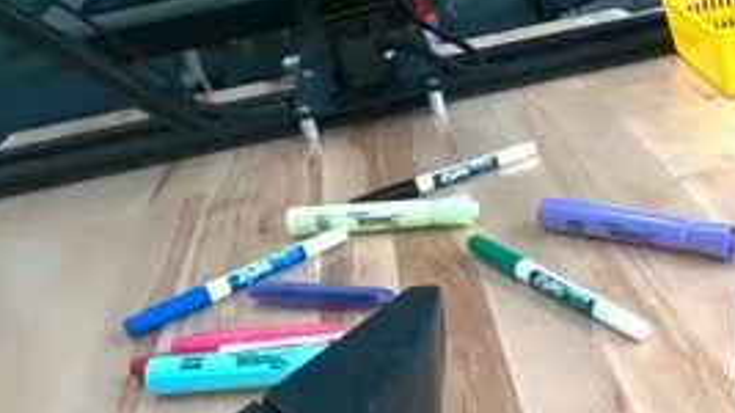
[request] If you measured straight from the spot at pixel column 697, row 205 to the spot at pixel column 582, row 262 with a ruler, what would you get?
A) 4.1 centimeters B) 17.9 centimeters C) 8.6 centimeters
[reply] C)
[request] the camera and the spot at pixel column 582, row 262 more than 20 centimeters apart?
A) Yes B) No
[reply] A)
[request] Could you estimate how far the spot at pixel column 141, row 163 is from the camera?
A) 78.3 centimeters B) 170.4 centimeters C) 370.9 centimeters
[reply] A)
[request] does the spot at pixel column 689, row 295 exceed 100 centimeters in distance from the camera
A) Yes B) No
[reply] B)
